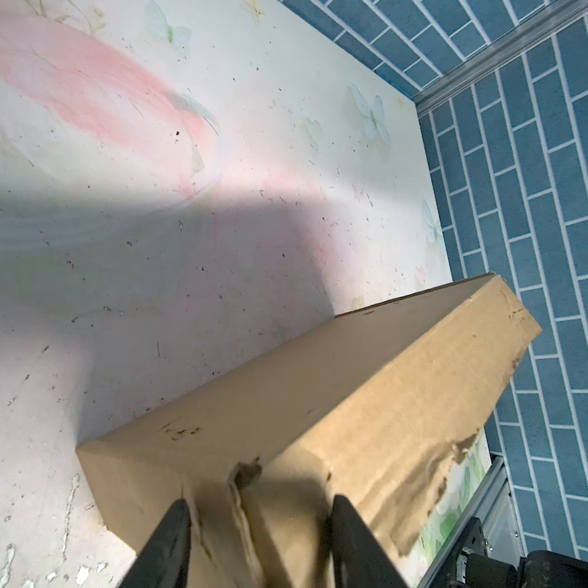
<question>What distance is the cardboard box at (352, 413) from the robot's fingertips? Answer in a sentence.</question>
<answer>From the fingertips, the distance to the cardboard box comes to 4.2 centimetres.</answer>
